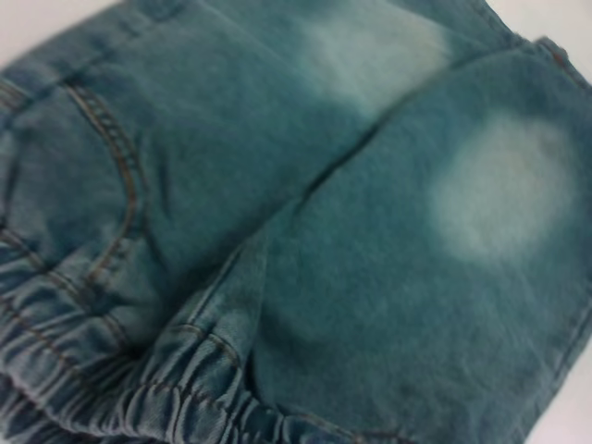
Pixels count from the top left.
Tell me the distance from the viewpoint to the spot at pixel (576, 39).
The spot at pixel (576, 39) sits about 585 millimeters away.
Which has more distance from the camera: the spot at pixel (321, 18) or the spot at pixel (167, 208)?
The spot at pixel (321, 18) is further away.
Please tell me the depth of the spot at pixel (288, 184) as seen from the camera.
The depth is 319 millimeters.
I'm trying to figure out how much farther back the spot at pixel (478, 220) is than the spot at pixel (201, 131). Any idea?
Around 77 millimeters, I think.
